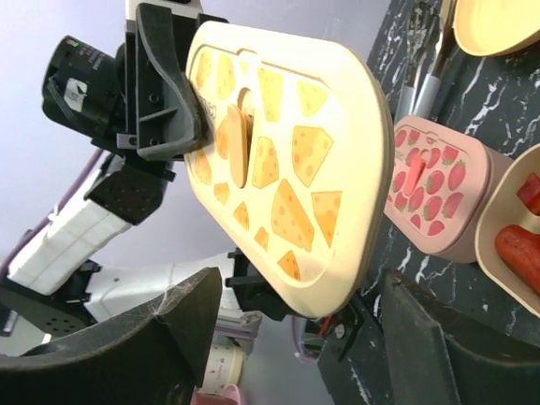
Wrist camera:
Q1. If the frame stays fixed, which way must the picture move to put the red sausage in the centre, right or left?
A. left
B. right
A1. A

Q2. To bring the red sausage and the gripper together by moving only the red sausage, which way should it go in the camera view: left or right?
A. right
B. left
A2. B

